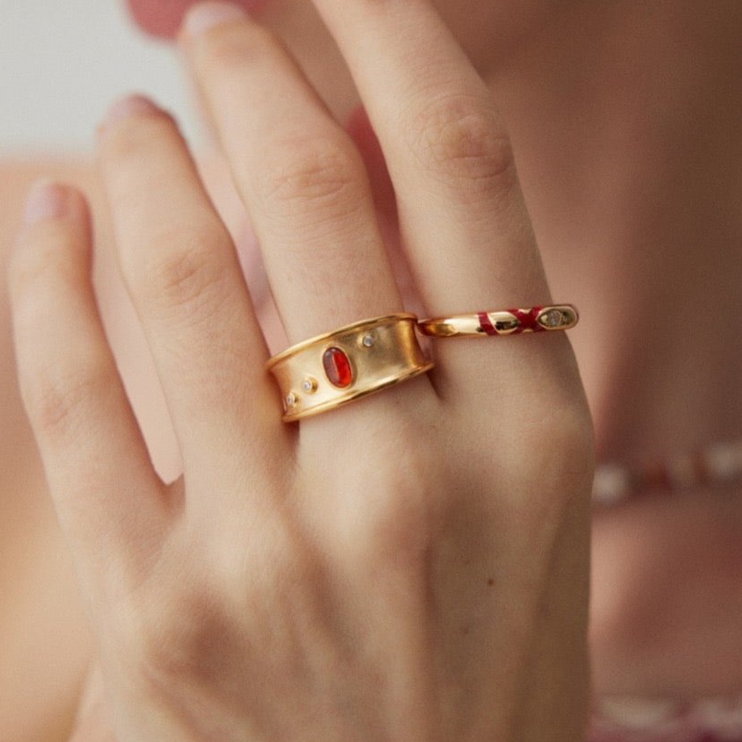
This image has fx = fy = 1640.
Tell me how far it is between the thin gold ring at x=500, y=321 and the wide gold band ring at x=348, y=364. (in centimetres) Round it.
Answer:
roughly 2 centimetres
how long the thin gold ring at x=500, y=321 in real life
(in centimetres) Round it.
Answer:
2 centimetres end to end.
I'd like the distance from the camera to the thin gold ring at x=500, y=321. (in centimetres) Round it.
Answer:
It's roughly 22 centimetres from the lens.
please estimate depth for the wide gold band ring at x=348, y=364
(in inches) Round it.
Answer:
8 inches.
